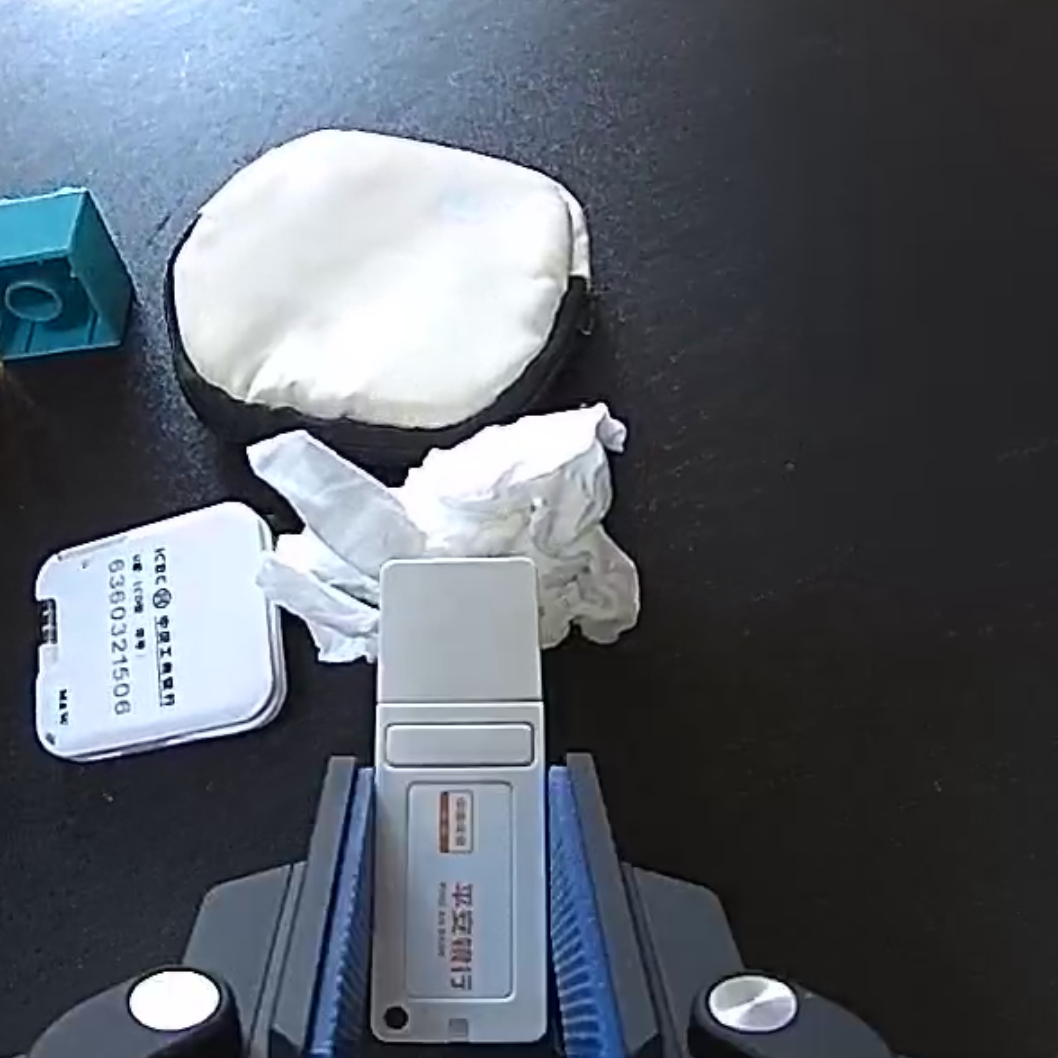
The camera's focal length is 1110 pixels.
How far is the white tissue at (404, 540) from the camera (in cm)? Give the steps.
Real size: about 5.3 cm
Endpoints: (271, 552), (603, 524)
Size in the image = sqrt((603 - 271)^2 + (552 - 524)^2) = 333 px
Depth = focal length * real size / size in the image = 1110 * 5.3 / 333 = 17.7 cm
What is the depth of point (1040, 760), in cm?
16.6
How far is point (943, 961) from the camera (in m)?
0.15
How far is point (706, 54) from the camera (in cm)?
25.8
